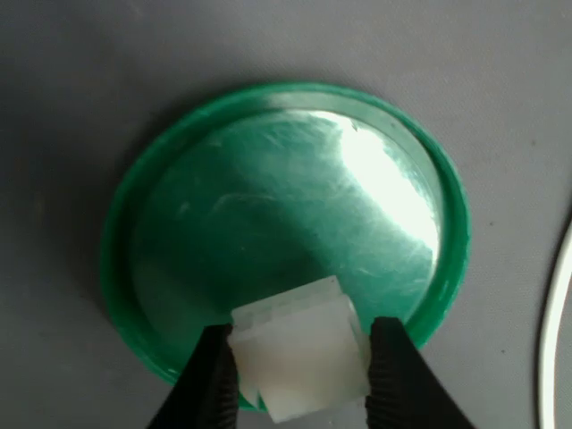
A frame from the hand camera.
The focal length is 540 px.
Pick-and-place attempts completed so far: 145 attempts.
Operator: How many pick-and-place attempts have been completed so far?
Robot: So far, 145 attempts have been completed.
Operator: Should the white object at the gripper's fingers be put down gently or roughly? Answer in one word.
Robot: Gently
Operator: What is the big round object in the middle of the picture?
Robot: A green lid or shallow dish
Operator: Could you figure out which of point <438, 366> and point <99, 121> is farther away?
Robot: Point <438, 366>
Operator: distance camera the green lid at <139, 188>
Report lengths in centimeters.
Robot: 13.3 cm
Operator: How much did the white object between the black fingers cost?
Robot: Can't tell from the photo
